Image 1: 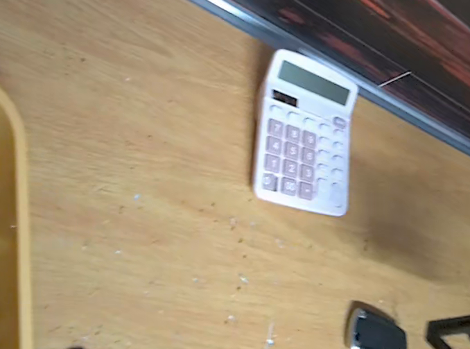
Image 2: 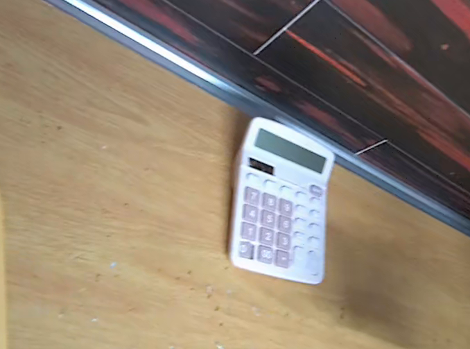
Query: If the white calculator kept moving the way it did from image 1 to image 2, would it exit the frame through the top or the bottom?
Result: the bottom
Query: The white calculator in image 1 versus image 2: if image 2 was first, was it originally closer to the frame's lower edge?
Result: yes
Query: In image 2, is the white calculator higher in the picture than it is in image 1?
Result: no
